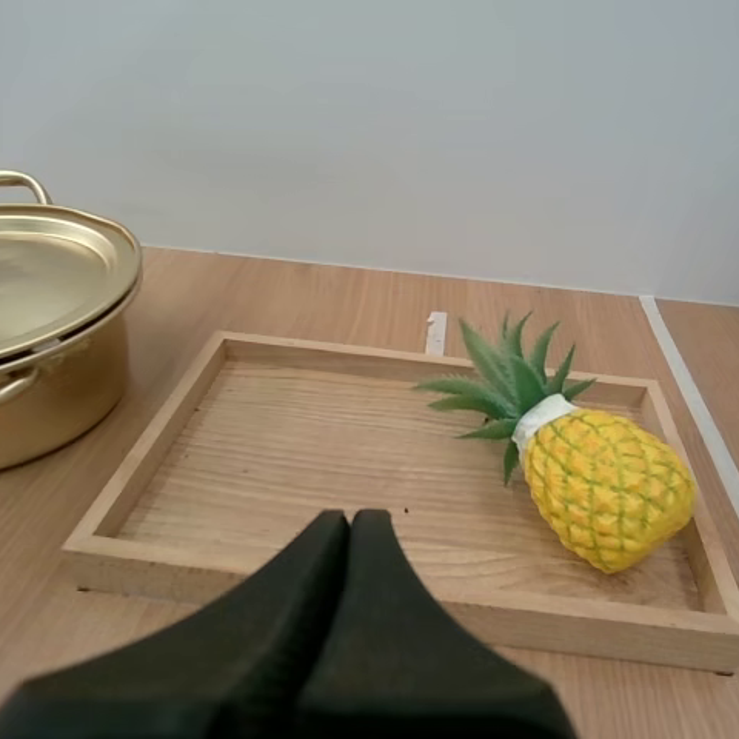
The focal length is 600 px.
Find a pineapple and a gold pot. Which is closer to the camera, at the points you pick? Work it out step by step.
Pineapple: pixel (613, 491), depth ≈ 22.3 cm
Gold pot: pixel (28, 293), depth ≈ 27.8 cm
Comparison: 22.3 < 27.8
Closer to the camera: pineapple
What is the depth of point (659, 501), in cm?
22.0
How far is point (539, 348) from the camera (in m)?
0.296
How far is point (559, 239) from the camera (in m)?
0.457
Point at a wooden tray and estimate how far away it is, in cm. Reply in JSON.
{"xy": [274, 431], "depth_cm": 30.8}
